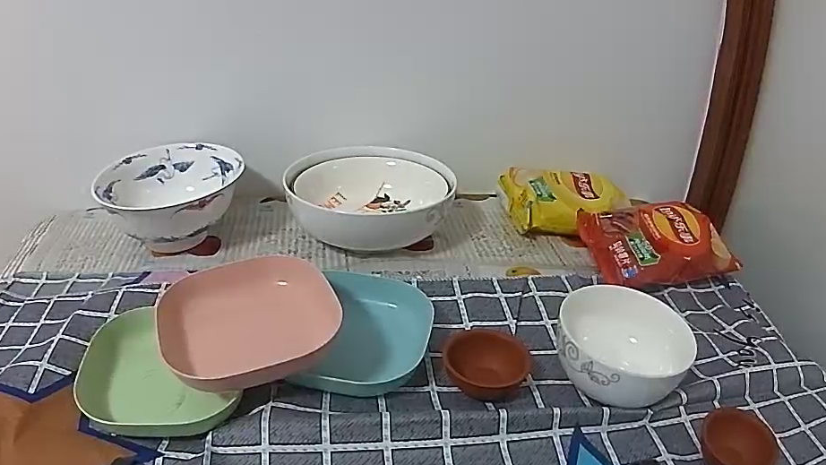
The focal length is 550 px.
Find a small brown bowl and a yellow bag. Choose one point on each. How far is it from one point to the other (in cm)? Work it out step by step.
Small brown bowl: pixel (486, 364), depth ≈ 44.9 cm
Yellow bag: pixel (553, 194), depth ≈ 64.3 cm
Difference in the image plane ≈ 22.0 cm
Depth difference = 64.3 - 44.9 = 19.4 cm
Total distance = sqrt(difference in the image plane^2 + depth difference^2) = sqrt(22.0^2 + 19.4^2) = 29.3 cm
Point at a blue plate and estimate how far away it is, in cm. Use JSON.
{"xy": [379, 333], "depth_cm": 49.5}
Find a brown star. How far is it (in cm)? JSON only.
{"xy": [34, 455], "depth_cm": 34.9}
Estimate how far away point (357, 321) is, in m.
0.508
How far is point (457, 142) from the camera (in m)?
0.711
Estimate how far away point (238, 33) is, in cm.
59.4
